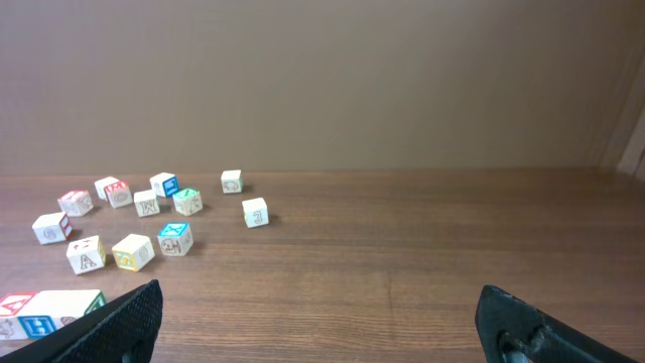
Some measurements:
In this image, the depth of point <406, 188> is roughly 0.546 m.
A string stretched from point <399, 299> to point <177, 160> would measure 0.492 m.
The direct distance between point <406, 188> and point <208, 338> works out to 0.375 m.
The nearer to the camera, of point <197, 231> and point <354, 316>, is point <354, 316>.
